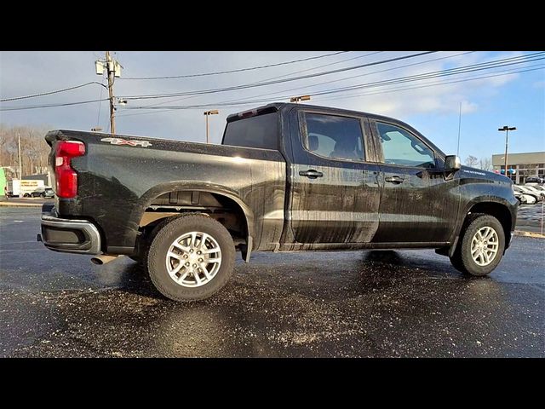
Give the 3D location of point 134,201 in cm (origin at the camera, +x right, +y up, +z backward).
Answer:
(-121, 3, -310)

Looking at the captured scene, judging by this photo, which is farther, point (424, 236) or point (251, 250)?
point (424, 236)

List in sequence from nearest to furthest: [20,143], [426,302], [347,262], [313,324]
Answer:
[313,324] → [426,302] → [347,262] → [20,143]

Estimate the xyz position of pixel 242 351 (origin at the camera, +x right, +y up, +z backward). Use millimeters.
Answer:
(-209, -1014, -2424)

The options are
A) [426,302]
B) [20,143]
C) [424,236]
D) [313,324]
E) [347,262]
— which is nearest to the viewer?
[313,324]

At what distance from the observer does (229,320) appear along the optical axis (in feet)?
9.70

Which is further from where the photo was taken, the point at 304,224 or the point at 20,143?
the point at 20,143

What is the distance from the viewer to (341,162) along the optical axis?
3887 millimetres

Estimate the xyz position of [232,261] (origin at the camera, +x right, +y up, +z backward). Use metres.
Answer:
(-0.39, -0.56, -3.44)

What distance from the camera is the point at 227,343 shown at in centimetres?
253

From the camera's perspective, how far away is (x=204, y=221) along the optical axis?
336 centimetres

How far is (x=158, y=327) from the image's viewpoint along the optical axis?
2771 millimetres

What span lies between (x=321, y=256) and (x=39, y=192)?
155ft

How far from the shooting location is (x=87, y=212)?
3002mm

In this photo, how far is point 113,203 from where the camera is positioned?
10.0ft

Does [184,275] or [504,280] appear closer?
[184,275]

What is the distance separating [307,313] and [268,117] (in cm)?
218

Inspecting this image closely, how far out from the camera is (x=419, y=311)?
3295mm

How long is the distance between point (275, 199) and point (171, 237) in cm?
109

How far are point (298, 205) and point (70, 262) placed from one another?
344 centimetres

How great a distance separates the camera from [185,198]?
3.57 meters

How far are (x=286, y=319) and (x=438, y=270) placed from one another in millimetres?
2957

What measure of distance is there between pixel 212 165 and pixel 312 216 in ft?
3.91
